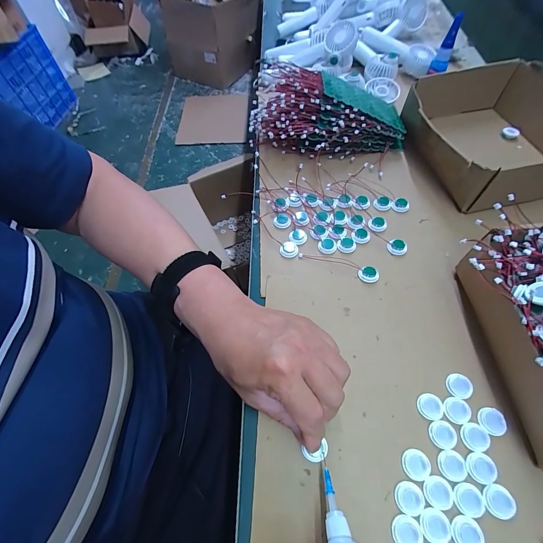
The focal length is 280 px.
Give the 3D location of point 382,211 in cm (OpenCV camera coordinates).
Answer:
(15.0, -8.1, 39.7)

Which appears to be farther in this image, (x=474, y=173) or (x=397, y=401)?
(x=474, y=173)

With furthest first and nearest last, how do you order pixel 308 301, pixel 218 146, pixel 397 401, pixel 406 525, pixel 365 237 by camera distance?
pixel 218 146, pixel 365 237, pixel 308 301, pixel 397 401, pixel 406 525

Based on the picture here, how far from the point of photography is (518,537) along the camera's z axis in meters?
0.218

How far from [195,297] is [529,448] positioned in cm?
32.9

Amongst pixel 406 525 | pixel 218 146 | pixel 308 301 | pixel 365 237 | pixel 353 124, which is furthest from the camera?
pixel 218 146

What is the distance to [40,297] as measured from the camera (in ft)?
0.795

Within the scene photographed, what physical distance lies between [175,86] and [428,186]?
2153 mm

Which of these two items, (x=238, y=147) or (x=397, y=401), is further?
(x=238, y=147)

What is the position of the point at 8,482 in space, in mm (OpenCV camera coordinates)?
(-214, 172, 218)

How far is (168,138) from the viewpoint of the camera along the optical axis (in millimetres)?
1686

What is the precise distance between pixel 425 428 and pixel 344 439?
74 mm

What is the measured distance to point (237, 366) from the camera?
23.4 centimetres

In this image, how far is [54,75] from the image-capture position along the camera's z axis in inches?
67.09

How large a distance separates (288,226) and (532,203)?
1.094 feet

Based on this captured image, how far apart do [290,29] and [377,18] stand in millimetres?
184

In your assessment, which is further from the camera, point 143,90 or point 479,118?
point 143,90

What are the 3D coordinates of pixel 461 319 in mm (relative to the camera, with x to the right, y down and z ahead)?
(205, 53, 311)

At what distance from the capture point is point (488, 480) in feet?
0.767

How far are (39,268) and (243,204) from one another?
3.364 feet

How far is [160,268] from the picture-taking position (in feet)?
0.935

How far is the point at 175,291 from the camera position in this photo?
28.0 cm

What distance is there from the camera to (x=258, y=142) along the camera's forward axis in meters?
0.482
